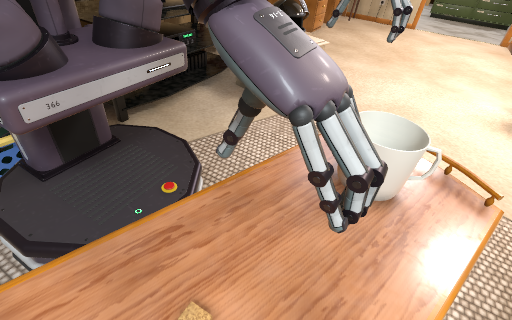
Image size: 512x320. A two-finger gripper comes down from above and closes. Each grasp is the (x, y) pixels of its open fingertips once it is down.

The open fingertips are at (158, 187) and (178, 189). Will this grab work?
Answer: Yes

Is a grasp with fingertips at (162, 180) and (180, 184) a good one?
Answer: No

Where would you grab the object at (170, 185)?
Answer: [[157, 186], [180, 188]]

